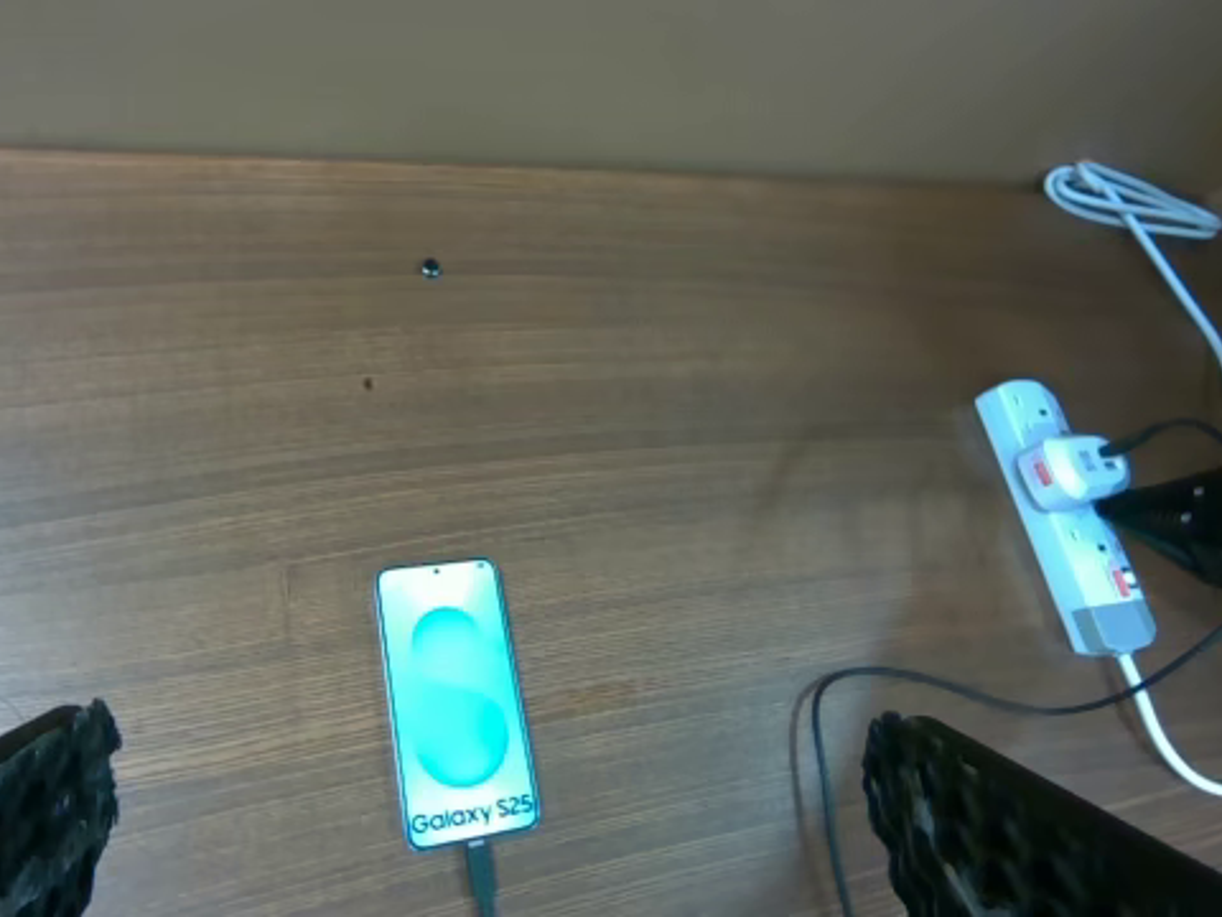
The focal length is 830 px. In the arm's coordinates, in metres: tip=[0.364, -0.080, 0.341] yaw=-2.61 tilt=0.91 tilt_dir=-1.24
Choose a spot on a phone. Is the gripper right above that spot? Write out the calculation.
Phone: at (467, 780)
Going straight down, the gripper lands at: (322, 816)
Error right in the picture ~ 0.071 m
Error up in the picture ~ 0.018 m
Picture right, in the arm's axes = (cos(yaw), sin(yaw)) = (cos(-2.61), sin(-2.61)) = (-0.862, -0.507)
Picture up, in the arm's axes = (-sin(yaw), cos(yaw)) = (0.507, -0.862)
Move = error right * picture right + error up * picture up = 0.071 * (-0.862, -0.507) + 0.018 * (0.507, -0.862) = (-0.052, -0.052) m
Target = tip + move = (0.364, -0.080) + (-0.052, -0.052) = (0.312, -0.132) m
Distance to move = sqrt((-0.052)**2 + (-0.052)**2) = 0.074 m
Lined up (within 0.02 m)? 0.074 >= 0.02, so no
